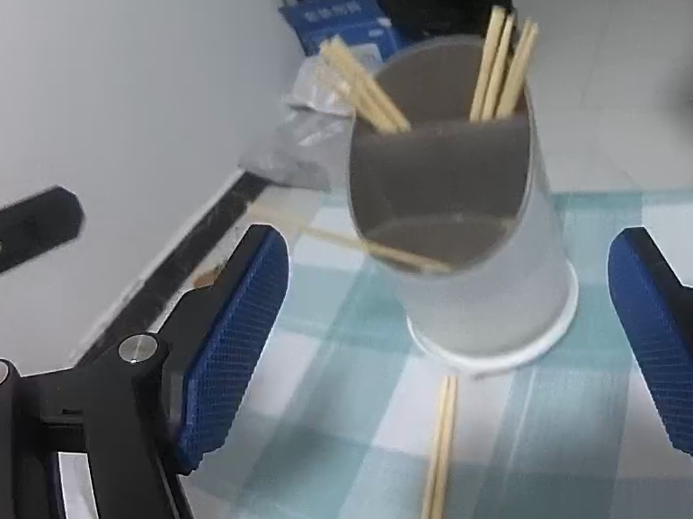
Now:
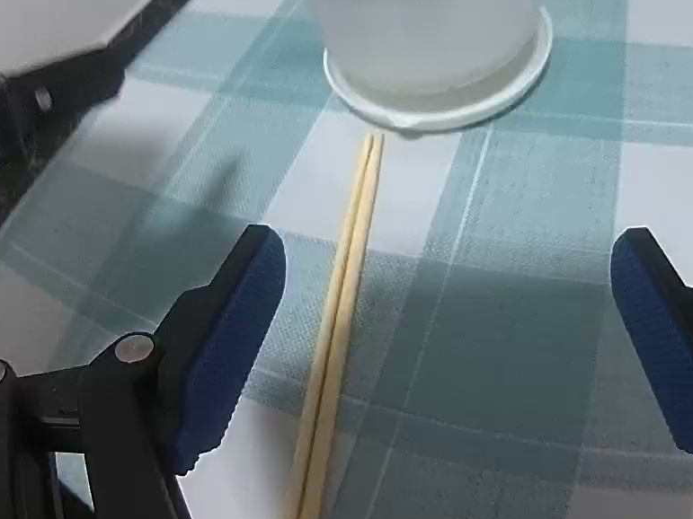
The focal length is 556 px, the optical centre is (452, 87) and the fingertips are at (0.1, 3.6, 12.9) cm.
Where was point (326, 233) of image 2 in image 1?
[421, 450]
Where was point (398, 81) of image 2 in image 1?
[465, 344]
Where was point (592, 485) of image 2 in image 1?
out of view
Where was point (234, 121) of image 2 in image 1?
[341, 363]
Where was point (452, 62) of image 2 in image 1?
[504, 329]
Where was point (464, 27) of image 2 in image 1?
[510, 311]
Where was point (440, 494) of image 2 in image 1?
out of view
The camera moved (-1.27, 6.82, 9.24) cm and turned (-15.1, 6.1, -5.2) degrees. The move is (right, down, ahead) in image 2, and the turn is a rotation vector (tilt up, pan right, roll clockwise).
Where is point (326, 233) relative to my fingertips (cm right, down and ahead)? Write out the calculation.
In image 1: (421, 450)
Lens distortion: too large to triangulate
Estimated depth ≈ 21.6 cm
Right of the camera ≈ -5.1 cm
Down from the camera ≈ 5.9 cm
Offset = (right, down, depth) - fingertips = (-5.1, 5.9, 21.6) - (0.1, 3.6, 12.9) = (-5.2, 2.3, 8.7) cm
Between the fingers? no
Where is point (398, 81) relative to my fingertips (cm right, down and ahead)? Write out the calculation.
In image 1: (465, 344)
Lens distortion: too large to triangulate
Estimated depth ≈ 23.2 cm
Right of the camera = (x - centre x) * depth / focal length = (398 - 452) * 23.2 / 556 = -2.3 cm
Down from the camera = (y - centre y) * depth / focal length = (81 - 87) * 23.2 / 556 = -0.3 cm
Offset = (right, down, depth) - fingertips = (-2.3, -0.3, 23.2) - (0.1, 3.6, 12.9) = (-2.4, -3.9, 10.3) cm
Between the fingers? no
